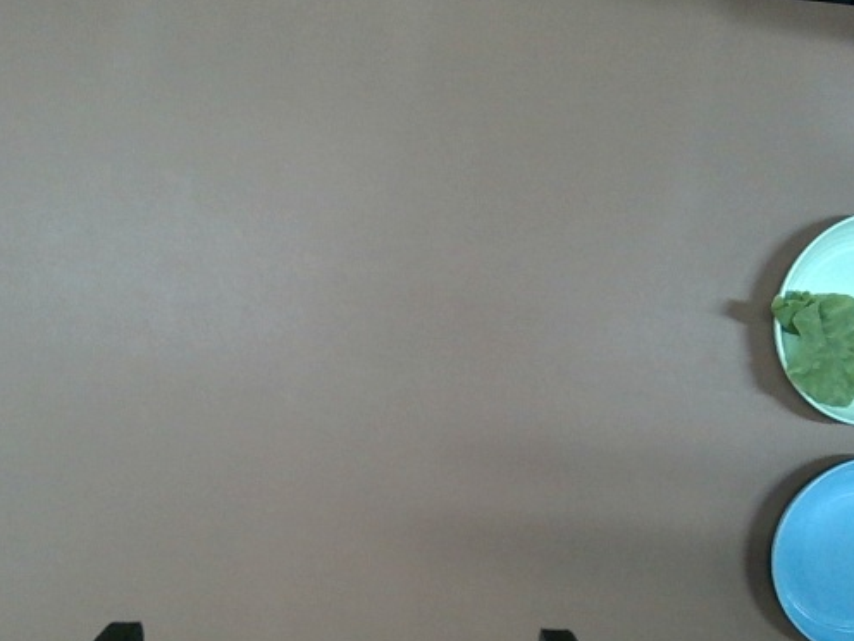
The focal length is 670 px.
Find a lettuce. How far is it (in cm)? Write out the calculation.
Pixel: (834, 347)
Opposite edges: (822, 293), (850, 402)
Size in pixels = sqrt((850 - 822)^2 + (402 - 293)^2) = 113 px
Real size ≈ 10.7 cm
Depth = focal length * real size / size in pixels = 670 * 10.7 / 113 = 63.4 cm
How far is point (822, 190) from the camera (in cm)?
62.2
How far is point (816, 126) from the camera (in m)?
0.617
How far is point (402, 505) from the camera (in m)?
0.639
